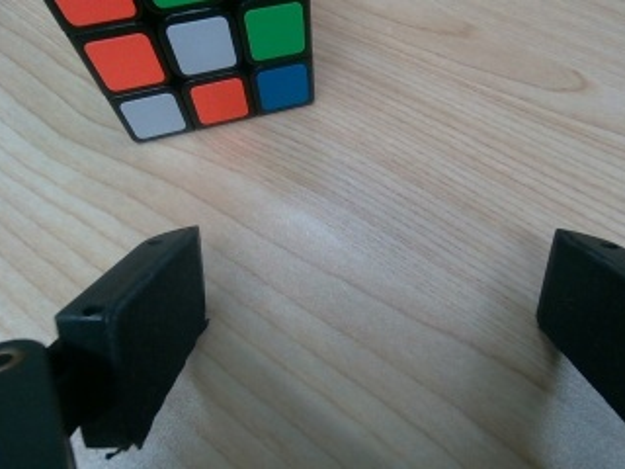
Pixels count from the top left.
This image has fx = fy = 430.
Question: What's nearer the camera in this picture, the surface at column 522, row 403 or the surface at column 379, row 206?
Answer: It looks like the surface at column 522, row 403 is nearer.

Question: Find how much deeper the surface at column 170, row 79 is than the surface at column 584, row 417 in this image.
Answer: 2.3 centimeters more distance.

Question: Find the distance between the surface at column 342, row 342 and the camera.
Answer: It's roughly 9.7 centimeters from the lens.

